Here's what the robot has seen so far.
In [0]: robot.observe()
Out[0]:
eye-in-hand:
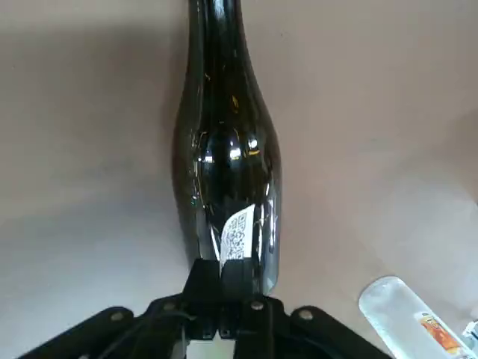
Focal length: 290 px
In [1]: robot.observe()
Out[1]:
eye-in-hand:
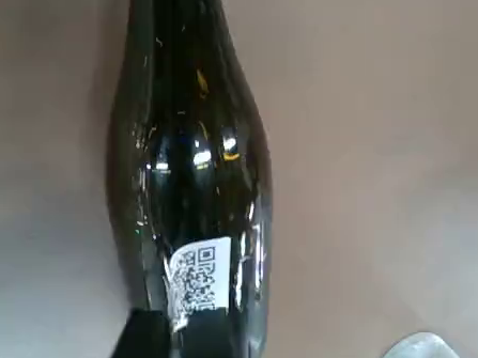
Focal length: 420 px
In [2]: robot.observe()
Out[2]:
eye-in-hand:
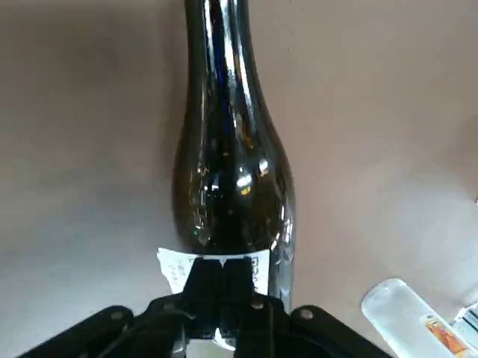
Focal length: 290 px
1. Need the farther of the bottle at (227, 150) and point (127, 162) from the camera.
point (127, 162)
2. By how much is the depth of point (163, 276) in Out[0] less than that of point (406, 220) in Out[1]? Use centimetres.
5.7 centimeters
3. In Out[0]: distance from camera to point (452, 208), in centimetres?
approx. 44.7 centimeters
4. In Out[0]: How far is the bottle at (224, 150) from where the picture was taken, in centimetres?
approx. 18.7 centimeters
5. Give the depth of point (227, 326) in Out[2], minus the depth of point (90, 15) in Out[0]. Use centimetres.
-7.6 centimeters
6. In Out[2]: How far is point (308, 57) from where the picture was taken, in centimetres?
approx. 21.0 centimeters
